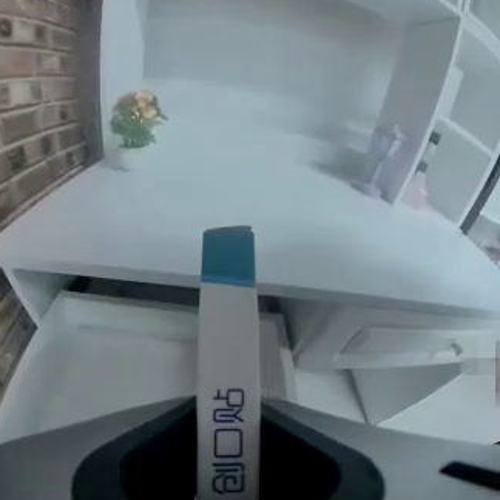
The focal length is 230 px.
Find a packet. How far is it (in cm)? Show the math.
Location: (227, 341)
Edges: (196, 408), (260, 408)
Span in pixels = 260 − 196 = 64 px
Actual span ≈ 2.2 cm
Depth = focal length × actual span ÷ span in pixels = 230 × 2.2 ÷ 64 = 7.9 cm
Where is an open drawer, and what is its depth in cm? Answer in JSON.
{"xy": [108, 354], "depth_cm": 33.4}
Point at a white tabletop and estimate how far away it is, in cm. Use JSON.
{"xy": [230, 209], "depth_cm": 30.8}
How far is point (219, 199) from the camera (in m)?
0.327
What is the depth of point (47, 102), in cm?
34.4
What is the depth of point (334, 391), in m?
0.907
